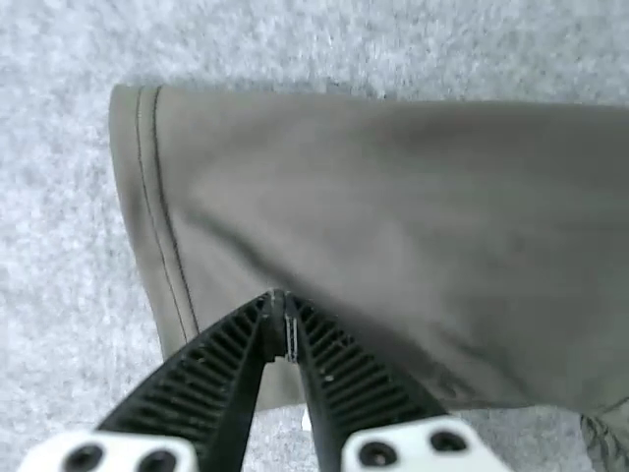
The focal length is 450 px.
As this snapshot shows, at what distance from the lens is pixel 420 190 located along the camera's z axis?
6.72 inches

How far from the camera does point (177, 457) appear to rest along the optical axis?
0.070 m

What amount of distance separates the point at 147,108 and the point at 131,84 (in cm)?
1.7

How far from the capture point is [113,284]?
0.209 meters

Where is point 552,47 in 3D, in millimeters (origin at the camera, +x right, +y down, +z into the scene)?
(98, -71, 176)

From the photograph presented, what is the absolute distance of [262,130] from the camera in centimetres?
17.2

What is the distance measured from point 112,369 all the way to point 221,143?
0.131 m

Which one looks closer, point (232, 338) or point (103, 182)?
point (232, 338)

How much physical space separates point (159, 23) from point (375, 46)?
8.5cm

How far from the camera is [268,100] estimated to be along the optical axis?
0.169 metres

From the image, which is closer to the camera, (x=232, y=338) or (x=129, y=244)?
(x=232, y=338)

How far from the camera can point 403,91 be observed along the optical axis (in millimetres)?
182

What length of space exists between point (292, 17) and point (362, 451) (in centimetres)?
15.7

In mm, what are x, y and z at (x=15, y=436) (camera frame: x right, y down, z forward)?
(-155, 111, 239)

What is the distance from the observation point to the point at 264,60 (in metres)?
0.179

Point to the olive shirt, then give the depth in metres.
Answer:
(393, 217), 0.174 metres

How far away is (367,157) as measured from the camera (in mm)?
171
